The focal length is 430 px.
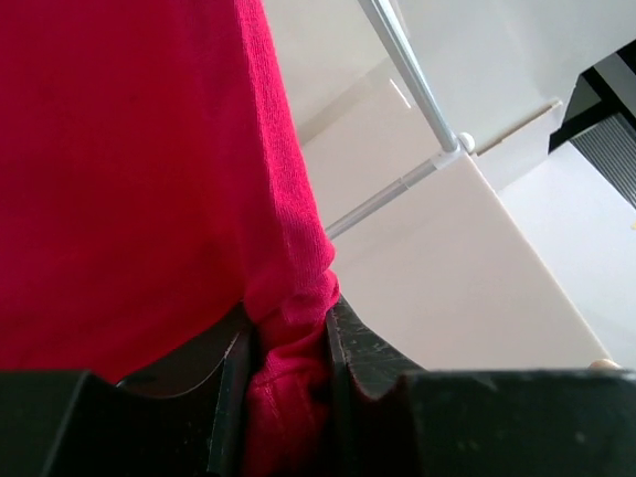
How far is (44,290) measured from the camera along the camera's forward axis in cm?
15.5

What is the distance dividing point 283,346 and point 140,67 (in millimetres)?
119

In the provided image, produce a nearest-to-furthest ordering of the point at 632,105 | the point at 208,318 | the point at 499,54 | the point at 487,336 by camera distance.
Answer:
the point at 208,318 → the point at 487,336 → the point at 499,54 → the point at 632,105

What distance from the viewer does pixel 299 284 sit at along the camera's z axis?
10.3 cm

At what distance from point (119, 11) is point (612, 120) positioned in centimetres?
421.0

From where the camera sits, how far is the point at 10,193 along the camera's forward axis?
161 millimetres

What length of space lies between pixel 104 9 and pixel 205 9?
0.194 ft

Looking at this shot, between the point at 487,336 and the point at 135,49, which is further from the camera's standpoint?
the point at 487,336

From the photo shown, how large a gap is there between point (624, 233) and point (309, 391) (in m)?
2.12

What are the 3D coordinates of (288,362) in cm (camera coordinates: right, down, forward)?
(-0.7, 2.8, 9.6)

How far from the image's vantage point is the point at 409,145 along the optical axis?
82.8 cm

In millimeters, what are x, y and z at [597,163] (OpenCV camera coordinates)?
(2244, -595, 3481)

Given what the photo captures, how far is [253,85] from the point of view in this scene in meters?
0.12

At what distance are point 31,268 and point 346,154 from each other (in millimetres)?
766

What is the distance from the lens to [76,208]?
0.16 metres

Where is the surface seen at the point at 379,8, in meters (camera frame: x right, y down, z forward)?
(0.049, -0.185, 0.350)

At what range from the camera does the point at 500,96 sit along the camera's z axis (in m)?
1.24

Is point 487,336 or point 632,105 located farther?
point 632,105

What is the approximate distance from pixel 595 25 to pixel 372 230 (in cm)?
87.3

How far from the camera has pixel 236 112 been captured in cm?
11.9

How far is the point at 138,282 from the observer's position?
151 mm

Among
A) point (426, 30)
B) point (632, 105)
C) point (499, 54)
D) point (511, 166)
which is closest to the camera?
point (426, 30)

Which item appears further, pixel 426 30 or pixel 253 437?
pixel 426 30
